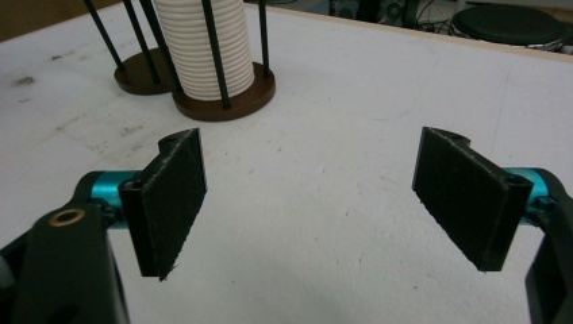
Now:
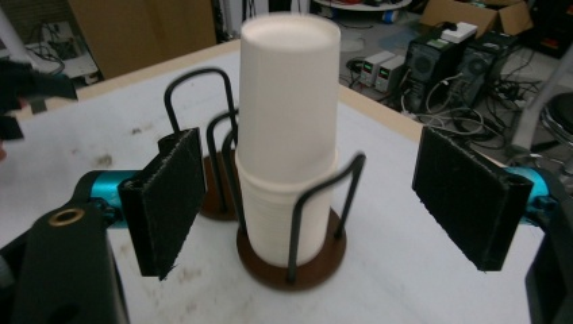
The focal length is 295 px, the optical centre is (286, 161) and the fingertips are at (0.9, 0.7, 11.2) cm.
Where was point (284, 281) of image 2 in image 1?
[222, 108]
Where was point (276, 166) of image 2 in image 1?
out of view
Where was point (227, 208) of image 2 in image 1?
[160, 79]
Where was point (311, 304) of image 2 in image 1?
[250, 122]
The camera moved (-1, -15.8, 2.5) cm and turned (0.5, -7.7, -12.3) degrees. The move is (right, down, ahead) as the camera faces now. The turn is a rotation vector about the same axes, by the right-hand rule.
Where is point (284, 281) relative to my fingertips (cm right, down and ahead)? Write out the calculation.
In image 1: (222, 108)
Lens distortion: small
With the camera's turn undone = (222, 108) rotated by (-0.5, 7.7, 12.3) degrees = (274, 104)
Shift in y = 104 - 281 = -177 px
Pixels from centre = 104 - 161 = -57 px
Depth = (focal length * move down - pixels from centre * move ahead) / shift = (295 * (-15.8) - (-57) * 2.5) / (-177) = (-4661 - (-142.5)) / (-177) = -4518.5 / (-177) = 25.5 cm
Right of the camera = (x - centre x) * depth / focal length = (284 - 286) * 25.5 / 295 = -0.2 cm
Down from the camera = (y - centre y) * depth / focal length = (281 - 161) * 25.5 / 295 = 10.4 cm
Offset = (right, down, depth) - fingertips = (-0.2, 10.4, 25.5) - (0.9, 0.7, 11.2) = (-1.1, 9.7, 14.3) cm
Is that point where the fingertips would close? no
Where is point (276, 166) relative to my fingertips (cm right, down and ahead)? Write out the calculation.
In image 1: out of view, so can't triangulate
Estimated depth: about 18.3 cm
Right of the camera = (x - centre x) * depth / focal length = (276 - 286) * 18.3 / 295 = -0.6 cm
Down from the camera = (y - centre y) * depth / focal length = (166 - 161) * 18.3 / 295 = 0.3 cm
Offset = (right, down, depth) - fingertips = (-0.6, 0.3, 18.3) - (0.9, 0.7, 11.2) = (-1.5, -0.4, 7.1) cm
Is that point where the fingertips would close? no
